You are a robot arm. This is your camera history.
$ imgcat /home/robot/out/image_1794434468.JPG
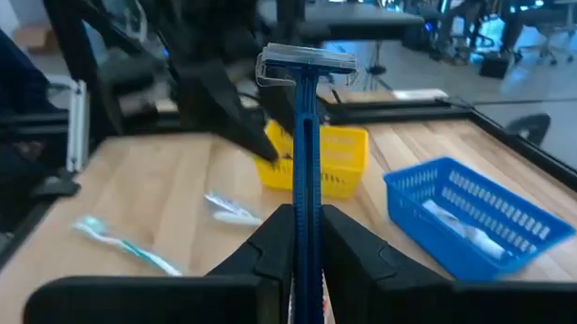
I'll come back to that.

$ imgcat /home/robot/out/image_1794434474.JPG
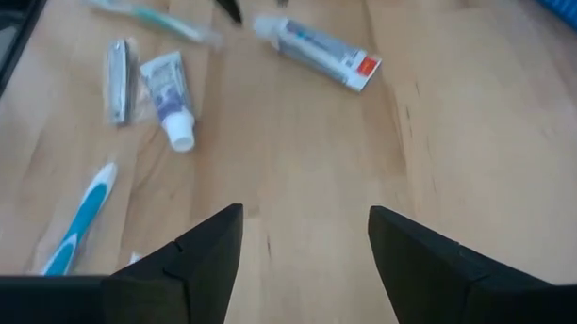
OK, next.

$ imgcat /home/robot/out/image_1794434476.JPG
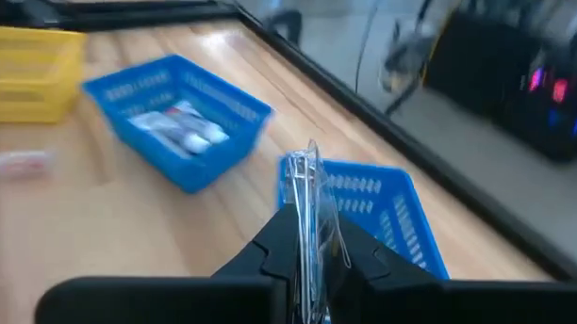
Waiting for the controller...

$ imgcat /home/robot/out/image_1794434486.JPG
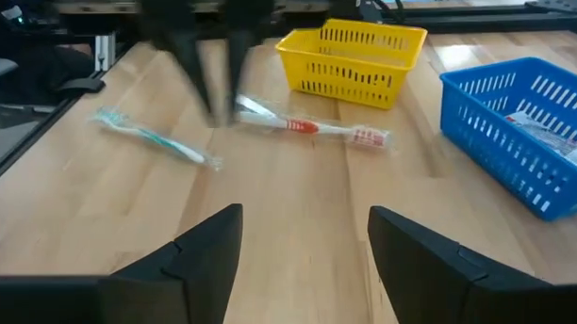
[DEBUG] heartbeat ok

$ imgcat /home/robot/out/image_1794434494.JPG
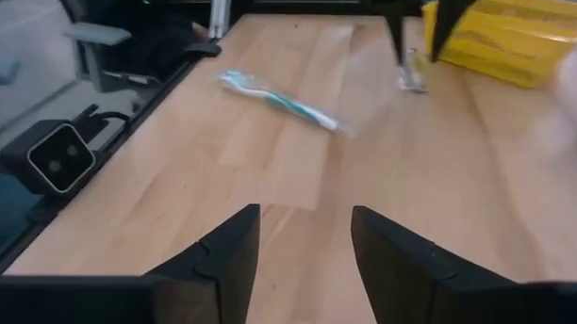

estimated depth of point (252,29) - 19.1 inches.
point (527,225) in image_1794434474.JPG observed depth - 6.6 inches.
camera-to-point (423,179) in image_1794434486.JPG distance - 10.5 inches.
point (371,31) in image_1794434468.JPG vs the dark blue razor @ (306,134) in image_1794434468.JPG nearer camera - The dark blue razor @ (306,134) in image_1794434468.JPG.
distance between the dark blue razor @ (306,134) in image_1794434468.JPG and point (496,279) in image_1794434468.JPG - 10.9 inches.
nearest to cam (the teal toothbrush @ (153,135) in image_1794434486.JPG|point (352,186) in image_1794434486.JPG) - Point (352,186) in image_1794434486.JPG.
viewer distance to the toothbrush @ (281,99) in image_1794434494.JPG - 12.4 inches.
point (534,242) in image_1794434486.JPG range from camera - 8.6 inches.
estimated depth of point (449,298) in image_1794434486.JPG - 2.5 inches.
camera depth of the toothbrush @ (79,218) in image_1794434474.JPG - 7.7 inches.
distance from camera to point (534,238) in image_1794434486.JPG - 8.7 inches.
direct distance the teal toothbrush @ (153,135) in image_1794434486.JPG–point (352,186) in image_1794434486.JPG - 8.0 inches.
